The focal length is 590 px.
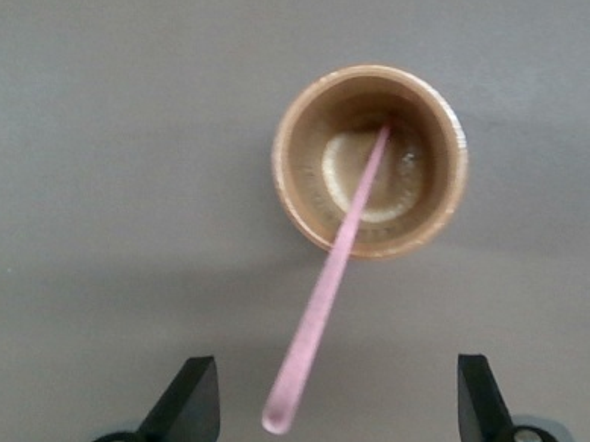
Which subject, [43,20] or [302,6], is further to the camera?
[43,20]

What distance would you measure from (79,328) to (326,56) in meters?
0.23

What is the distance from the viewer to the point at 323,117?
0.28 m

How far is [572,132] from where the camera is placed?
1.098 feet

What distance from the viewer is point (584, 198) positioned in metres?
0.34

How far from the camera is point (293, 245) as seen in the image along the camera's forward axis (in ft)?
1.20

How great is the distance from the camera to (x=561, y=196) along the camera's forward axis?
13.34 inches

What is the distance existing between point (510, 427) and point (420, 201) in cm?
19.0

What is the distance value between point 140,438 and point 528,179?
0.28 meters

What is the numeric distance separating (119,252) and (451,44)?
0.24 metres

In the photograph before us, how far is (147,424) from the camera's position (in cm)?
13.2

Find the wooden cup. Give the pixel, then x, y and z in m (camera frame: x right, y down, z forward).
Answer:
(451, 166), at (0.063, -0.022, 0.231)

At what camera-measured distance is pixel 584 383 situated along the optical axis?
0.35 metres

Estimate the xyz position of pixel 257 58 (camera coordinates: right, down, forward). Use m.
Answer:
(-0.023, -0.100, 0.360)

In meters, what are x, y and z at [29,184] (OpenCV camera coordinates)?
(-0.164, -0.024, 0.389)

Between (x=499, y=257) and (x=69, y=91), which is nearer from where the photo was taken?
(x=499, y=257)

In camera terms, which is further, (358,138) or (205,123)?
(205,123)

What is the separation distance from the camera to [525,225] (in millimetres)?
344
